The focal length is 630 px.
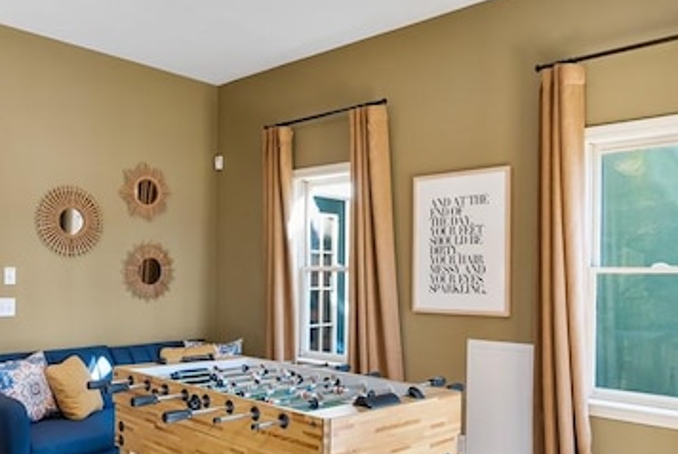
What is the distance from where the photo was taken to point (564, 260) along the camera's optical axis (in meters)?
3.29

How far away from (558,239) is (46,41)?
12.0ft

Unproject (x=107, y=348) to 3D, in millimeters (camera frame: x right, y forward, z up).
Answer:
(-1717, 4515, -898)

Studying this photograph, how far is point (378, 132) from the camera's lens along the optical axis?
4.27 metres

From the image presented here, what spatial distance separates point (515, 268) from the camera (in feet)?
12.0

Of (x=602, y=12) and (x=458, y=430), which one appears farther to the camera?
(x=602, y=12)

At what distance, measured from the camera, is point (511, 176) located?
3720 millimetres

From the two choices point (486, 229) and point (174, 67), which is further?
point (174, 67)

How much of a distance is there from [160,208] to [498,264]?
9.09 feet

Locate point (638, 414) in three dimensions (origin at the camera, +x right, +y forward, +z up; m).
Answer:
(1.49, 3.16, -0.94)

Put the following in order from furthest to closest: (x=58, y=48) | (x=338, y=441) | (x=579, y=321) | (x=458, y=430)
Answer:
(x=58, y=48) → (x=579, y=321) → (x=458, y=430) → (x=338, y=441)

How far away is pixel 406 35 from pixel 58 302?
3.04m

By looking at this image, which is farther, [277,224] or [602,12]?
[277,224]

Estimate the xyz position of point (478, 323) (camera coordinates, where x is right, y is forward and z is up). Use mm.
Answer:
(832, 3789, -583)

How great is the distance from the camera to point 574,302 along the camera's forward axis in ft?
10.7

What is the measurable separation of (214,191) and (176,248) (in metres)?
0.65

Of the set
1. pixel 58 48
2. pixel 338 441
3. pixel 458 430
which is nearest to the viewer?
pixel 338 441

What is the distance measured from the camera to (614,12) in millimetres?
3437

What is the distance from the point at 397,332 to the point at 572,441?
125 cm

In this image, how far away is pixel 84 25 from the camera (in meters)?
4.26

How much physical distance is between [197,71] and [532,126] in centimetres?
284

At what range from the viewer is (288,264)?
4775mm

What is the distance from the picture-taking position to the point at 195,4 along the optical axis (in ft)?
12.9
